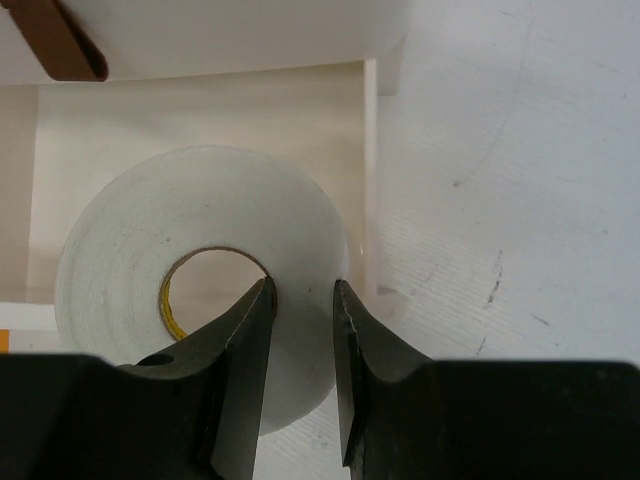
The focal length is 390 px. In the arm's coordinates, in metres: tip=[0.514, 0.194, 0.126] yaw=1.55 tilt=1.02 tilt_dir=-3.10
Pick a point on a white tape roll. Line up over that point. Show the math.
White tape roll: pixel (130, 250)
Going straight down, the gripper lands at: (303, 289)
Offset right in the image: about -0.060 m
Offset up in the image: about 0.013 m
Image right, in the arm's axes = (cos(yaw), sin(yaw)) = (cos(1.55), sin(1.55)) = (0.021, 1.000)
Image up, in the arm's axes = (-sin(yaw), cos(yaw)) = (-1.000, 0.021)
Move = offset right * image right + offset up * image up = -0.060 * (0.021, 1.000) + 0.013 * (-1.000, 0.021) = (-0.014, -0.060) m
Target = tip + move = (0.514, 0.194) + (-0.014, -0.060) = (0.500, 0.134) m
Length of the move = sqrt((-0.014)^2 + (-0.060)^2) = 0.062 m
Lined up already (within 0.02 m)? 0.062 >= 0.02, so no
